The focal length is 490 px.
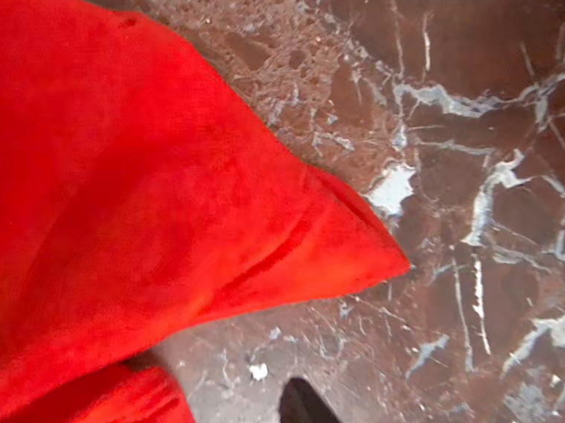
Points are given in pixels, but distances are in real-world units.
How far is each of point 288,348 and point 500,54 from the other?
0.138 m

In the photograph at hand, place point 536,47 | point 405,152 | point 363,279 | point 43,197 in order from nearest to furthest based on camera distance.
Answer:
point 43,197
point 363,279
point 405,152
point 536,47

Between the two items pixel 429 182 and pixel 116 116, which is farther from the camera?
pixel 429 182

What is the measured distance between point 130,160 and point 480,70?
0.493 feet

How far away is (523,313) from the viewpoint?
23.3 centimetres

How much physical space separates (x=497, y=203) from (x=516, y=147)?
0.023m

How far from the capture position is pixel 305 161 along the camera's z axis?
0.185 m

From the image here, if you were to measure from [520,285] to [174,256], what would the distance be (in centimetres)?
14.8

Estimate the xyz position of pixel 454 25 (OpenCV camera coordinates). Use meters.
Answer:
(0.064, -0.069, 0.212)

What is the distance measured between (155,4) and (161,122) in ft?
0.147

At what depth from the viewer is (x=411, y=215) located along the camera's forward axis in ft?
0.679

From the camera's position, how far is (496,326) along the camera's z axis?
0.227 m

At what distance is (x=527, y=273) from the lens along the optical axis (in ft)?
0.766

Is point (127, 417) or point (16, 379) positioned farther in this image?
point (127, 417)

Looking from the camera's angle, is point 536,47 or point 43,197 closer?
point 43,197

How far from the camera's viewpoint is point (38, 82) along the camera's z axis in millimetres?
114

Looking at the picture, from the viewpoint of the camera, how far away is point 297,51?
0.181m

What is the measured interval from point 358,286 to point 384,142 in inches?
2.24

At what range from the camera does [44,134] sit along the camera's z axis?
11.6 cm

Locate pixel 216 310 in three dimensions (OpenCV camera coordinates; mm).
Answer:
(-21, 28, 159)

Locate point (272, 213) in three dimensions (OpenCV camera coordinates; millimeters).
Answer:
(-4, 0, 156)

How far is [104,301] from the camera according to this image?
0.441 feet

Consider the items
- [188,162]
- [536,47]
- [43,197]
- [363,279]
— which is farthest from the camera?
[536,47]
